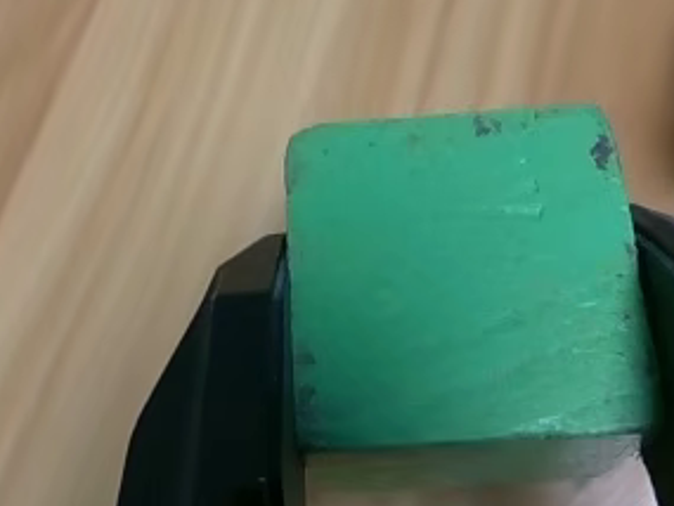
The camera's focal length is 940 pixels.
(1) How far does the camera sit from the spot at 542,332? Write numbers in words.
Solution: one hundred ten millimetres
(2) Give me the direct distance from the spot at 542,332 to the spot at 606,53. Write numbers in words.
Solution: one hundred seven millimetres
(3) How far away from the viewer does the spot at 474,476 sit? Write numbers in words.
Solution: one hundred twenty-nine millimetres
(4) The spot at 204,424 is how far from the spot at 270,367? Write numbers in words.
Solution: eleven millimetres
